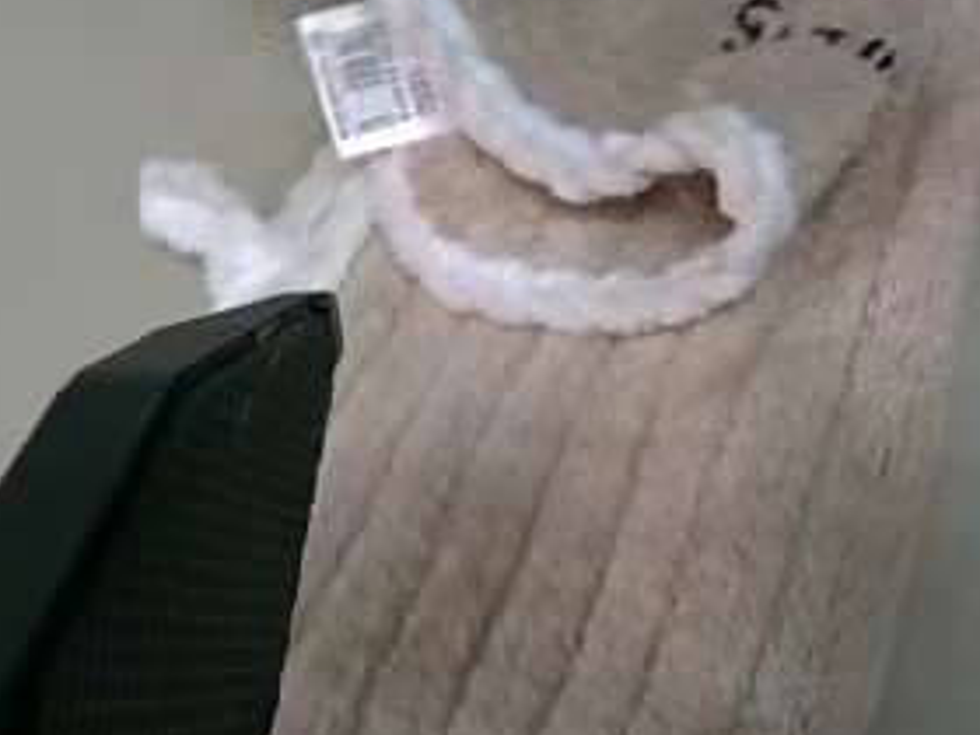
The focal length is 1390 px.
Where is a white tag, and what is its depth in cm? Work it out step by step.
Pixel: (369, 71)
Endpoints: (343, 5), (392, 147)
Apparent span = sqrt((392 - 343)**2 + (147 - 5)**2) = 150 px
Real span ~ 2.5 cm
Depth = focal length * real span / apparent span = 1390 * 2.5 / 150 = 23.2 cm
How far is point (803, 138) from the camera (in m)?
0.211
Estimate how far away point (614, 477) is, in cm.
18.9
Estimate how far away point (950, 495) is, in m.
0.181
